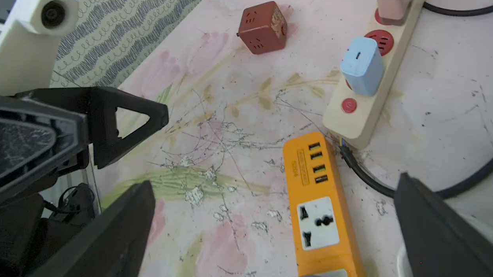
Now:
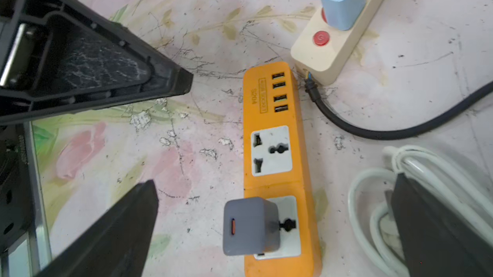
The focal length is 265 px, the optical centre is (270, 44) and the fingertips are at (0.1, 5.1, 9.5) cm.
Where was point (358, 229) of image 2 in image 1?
out of view
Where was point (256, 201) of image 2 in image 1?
out of view
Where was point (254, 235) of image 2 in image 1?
out of view
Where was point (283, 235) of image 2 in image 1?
out of view
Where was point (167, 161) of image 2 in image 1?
[222, 236]
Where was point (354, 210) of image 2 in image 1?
out of view
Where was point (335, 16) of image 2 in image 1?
[359, 85]
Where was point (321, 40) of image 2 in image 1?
[349, 107]
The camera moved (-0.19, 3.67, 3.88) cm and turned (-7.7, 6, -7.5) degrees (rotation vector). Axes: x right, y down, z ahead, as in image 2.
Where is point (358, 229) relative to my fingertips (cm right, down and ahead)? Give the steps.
In image 1: out of view, so can't triangulate
Depth: about 18.9 cm
Right of the camera: about 6.3 cm
Down from the camera: about 12.3 cm
Offset = (right, down, depth) - fingertips = (6.3, 12.3, 18.9) - (0.1, 5.1, 9.5) = (6.2, 7.2, 9.4) cm
Between the fingers? no
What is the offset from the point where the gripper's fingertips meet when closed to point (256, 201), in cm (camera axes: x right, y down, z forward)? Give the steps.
In image 1: out of view, so can't triangulate
Depth: about 17.1 cm
Right of the camera: about -1.0 cm
Down from the camera: about 9.5 cm
Offset = (right, down, depth) - fingertips = (-1.0, 9.5, 17.1) - (0.1, 5.1, 9.5) = (-1.1, 4.4, 7.6) cm
Between the fingers? no
